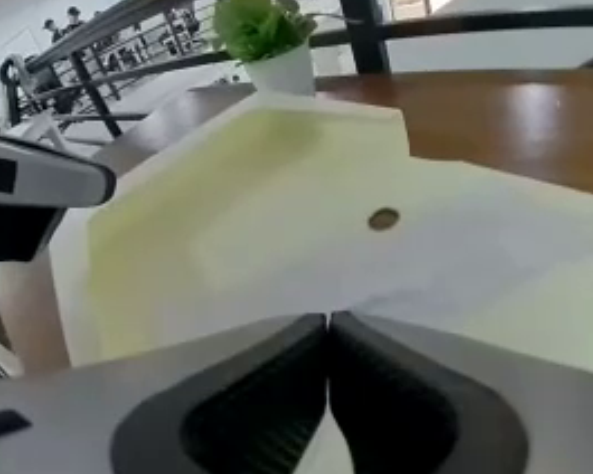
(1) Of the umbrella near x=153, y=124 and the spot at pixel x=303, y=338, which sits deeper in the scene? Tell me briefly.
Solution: No umbrella in view, so I can't say.
